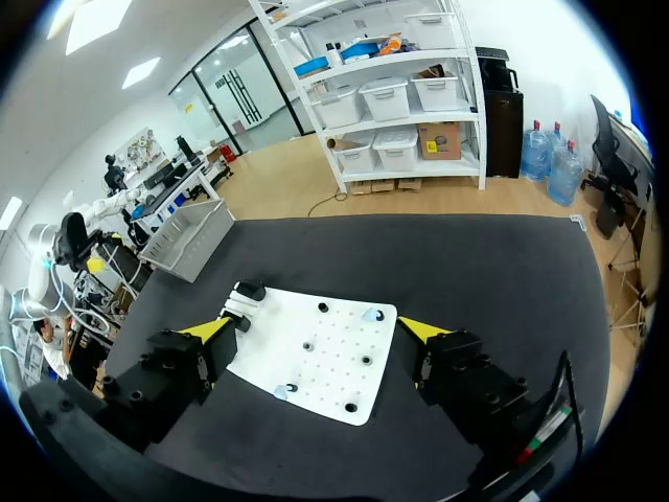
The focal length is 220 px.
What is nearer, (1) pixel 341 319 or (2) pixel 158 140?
(1) pixel 341 319

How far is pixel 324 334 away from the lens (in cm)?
27.7

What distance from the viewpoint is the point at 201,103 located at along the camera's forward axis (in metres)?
3.290

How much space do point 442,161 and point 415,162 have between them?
22.7 cm

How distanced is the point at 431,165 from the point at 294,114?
2687 mm

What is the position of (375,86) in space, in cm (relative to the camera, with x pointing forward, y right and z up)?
(107.2, 33.1, 96.6)

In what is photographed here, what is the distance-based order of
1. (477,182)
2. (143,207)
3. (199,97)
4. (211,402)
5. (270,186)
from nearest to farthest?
(211,402) → (477,182) → (143,207) → (270,186) → (199,97)

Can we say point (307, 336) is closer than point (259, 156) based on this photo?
Yes

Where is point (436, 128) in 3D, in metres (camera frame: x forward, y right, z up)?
(1.224, 0.791, 0.800)

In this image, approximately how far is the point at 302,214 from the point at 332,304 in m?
1.605

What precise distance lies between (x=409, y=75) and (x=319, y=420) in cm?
173.6

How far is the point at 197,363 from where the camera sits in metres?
0.064

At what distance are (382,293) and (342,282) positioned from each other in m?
0.065

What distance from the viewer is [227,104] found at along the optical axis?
3277mm

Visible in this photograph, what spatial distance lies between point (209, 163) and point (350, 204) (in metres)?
3.087

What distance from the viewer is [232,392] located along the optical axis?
0.258 metres

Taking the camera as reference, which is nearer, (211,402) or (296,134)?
(211,402)

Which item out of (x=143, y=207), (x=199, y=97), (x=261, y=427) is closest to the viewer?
(x=261, y=427)

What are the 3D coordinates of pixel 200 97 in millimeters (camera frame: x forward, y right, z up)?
(3189, -2414, 2912)

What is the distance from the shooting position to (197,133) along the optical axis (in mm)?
3907

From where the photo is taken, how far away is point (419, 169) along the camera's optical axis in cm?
142.3

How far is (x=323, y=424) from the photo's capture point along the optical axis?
0.196 m

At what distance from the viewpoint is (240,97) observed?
123.42 inches
